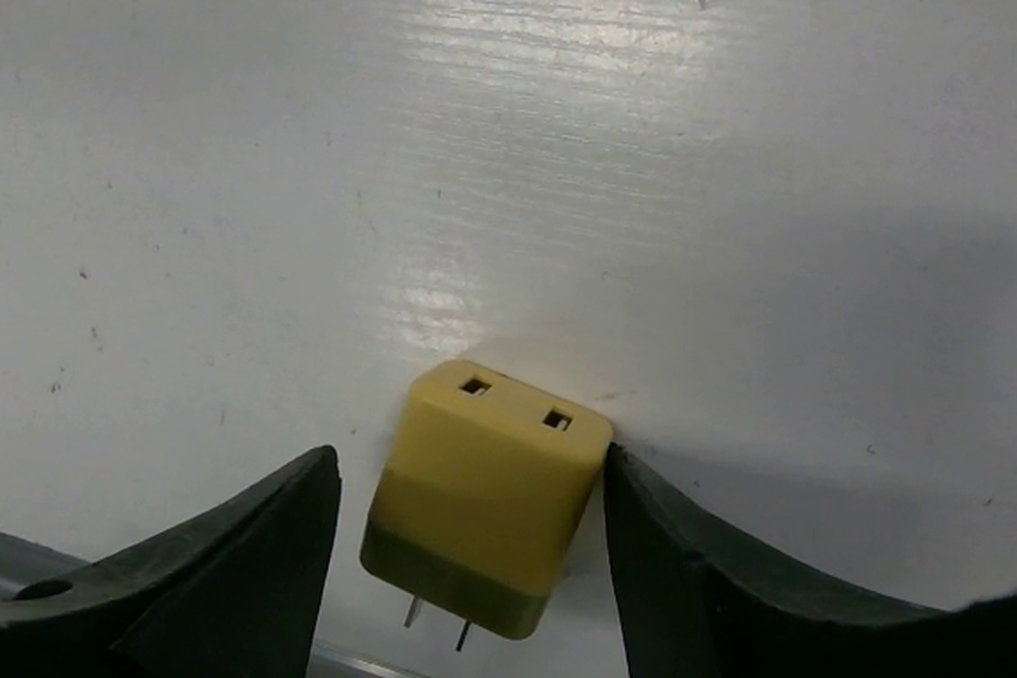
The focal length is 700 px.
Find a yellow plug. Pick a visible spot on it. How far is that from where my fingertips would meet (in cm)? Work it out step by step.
Where the fingertips would meet: pixel (468, 468), depth ~ 14.9 cm
Yellow plug: pixel (497, 460), depth ~ 12.8 cm
Forward = object depth - fingertip depth = 12.8 - 14.9 = -2.1 cm
Right of the fingertips ~ 0.6 cm
Down from the fingertips ~ -0.4 cm
Straight-line distance = sqrt(forward**2 + right**2 + down**2) = sqrt((-2.1)**2 + 0.6**2 + (-0.4)**2) = 2.2 cm
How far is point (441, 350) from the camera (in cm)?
15.2
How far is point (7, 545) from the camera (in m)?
0.213
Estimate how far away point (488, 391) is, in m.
0.140
